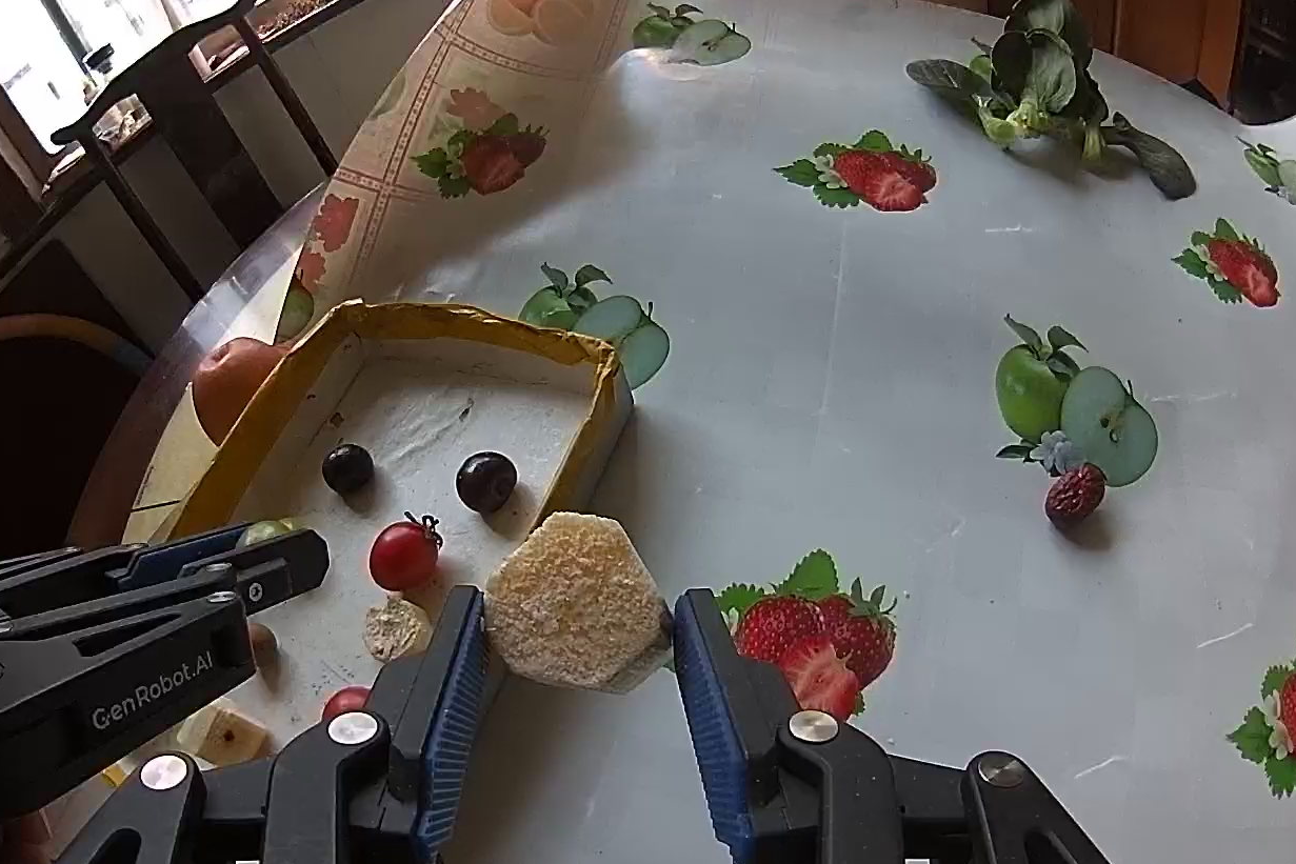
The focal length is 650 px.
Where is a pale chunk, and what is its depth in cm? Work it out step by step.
Location: (572, 615)
Edge pixels: (576, 513), (576, 689)
Size in the image = 689 - 513 = 176 px
True size ≈ 3.5 cm
Depth = focal length * true size / size in the image = 650 * 3.5 / 176 = 12.9 cm
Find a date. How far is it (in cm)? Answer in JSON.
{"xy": [1075, 496], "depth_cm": 20.7}
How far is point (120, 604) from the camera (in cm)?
10.9
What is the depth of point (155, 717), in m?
0.092
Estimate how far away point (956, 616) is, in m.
0.215
